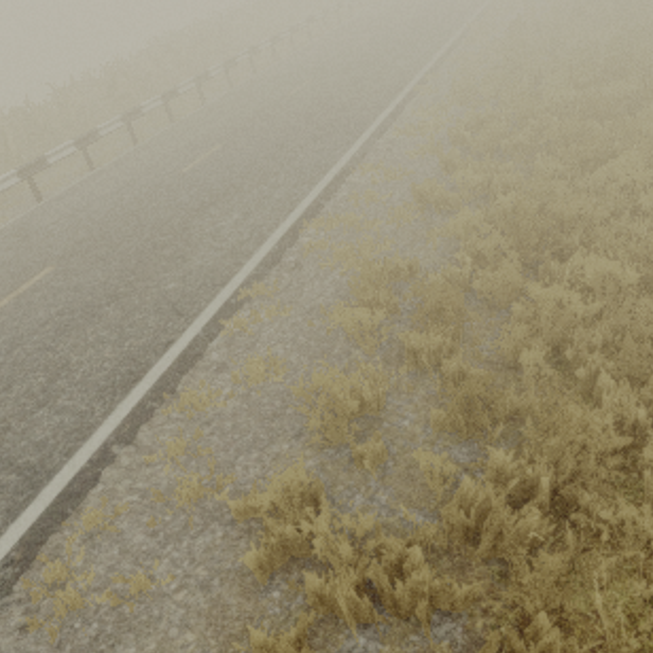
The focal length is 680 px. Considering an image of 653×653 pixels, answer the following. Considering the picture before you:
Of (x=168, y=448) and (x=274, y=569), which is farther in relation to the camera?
(x=168, y=448)

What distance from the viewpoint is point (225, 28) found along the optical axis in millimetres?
30711

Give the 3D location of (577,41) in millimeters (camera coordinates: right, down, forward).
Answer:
(5856, -6665, 15587)

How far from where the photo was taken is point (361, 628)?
4224 millimetres

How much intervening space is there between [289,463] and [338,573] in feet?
4.58

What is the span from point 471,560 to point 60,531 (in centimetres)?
334

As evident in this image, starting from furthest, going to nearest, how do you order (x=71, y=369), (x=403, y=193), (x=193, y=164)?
(x=193, y=164), (x=403, y=193), (x=71, y=369)

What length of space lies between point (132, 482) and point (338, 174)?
728 cm

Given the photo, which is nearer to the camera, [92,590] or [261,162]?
[92,590]

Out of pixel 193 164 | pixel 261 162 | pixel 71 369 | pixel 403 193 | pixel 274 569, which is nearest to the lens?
pixel 274 569

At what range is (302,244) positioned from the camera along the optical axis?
9.69 m

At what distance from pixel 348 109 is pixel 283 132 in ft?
5.76

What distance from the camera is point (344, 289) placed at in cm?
821

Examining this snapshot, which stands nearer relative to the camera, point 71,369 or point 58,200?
point 71,369

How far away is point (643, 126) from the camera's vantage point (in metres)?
9.49

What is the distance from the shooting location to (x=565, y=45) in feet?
54.7

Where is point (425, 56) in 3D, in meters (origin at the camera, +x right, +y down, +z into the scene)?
(2.81, -7.73, 19.12)

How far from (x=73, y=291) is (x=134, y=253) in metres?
1.18

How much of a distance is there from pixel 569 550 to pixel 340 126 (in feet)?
38.4

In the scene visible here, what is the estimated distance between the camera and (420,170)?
1127 centimetres

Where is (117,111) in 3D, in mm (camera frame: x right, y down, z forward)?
(-6558, -6788, 21204)

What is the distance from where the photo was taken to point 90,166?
1717 cm

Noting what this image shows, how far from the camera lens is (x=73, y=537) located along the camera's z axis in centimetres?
544
